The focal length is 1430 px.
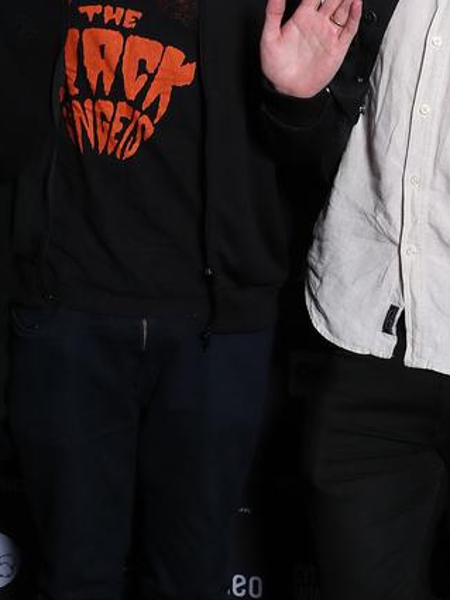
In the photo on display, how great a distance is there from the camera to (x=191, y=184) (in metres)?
2.18

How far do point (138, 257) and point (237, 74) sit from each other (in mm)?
316

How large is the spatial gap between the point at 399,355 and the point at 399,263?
137 mm

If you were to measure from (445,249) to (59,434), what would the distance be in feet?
2.15

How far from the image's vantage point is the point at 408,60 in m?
2.10

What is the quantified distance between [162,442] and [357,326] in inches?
14.6

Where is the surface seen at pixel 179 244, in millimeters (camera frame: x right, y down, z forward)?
(-69, -84, 2191)

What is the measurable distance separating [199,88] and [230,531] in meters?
0.72

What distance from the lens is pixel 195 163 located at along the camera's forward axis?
7.14 ft

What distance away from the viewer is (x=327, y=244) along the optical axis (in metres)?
2.22

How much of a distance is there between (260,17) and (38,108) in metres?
0.38

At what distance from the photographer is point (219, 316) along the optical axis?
7.25 feet

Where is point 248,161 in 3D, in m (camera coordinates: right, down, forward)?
(0.04, -0.21, 2.19)

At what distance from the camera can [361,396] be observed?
2.17 meters

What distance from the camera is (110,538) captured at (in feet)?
7.65

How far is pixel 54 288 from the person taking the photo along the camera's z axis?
220cm

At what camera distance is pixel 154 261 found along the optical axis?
218 centimetres

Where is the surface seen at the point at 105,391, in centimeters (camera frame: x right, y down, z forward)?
(-19, 14, 224)
